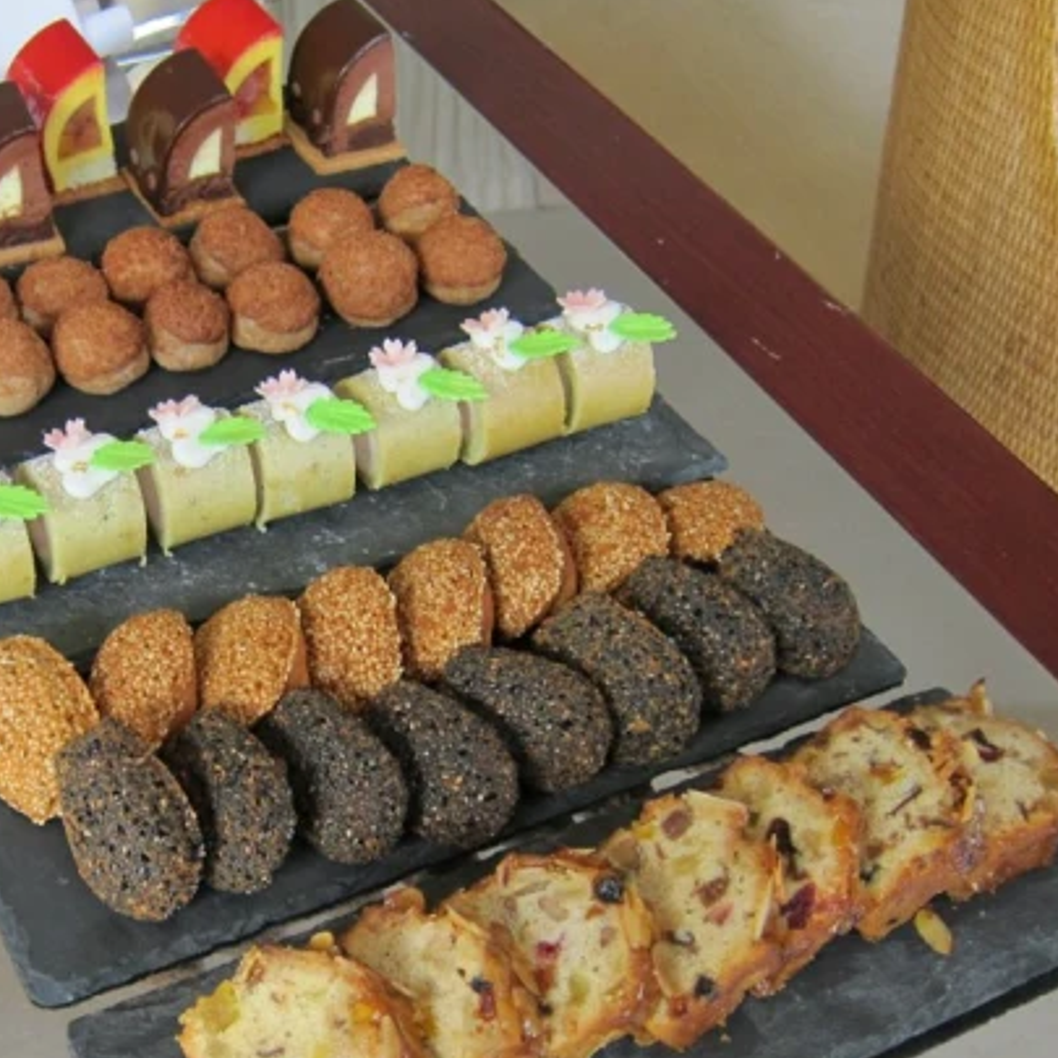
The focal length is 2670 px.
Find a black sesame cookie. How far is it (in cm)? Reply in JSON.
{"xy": [129, 824], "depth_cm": 67.1}
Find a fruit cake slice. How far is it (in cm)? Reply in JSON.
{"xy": [701, 910], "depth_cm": 65.7}
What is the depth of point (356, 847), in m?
0.688
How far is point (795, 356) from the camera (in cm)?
83.7
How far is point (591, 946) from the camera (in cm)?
64.6
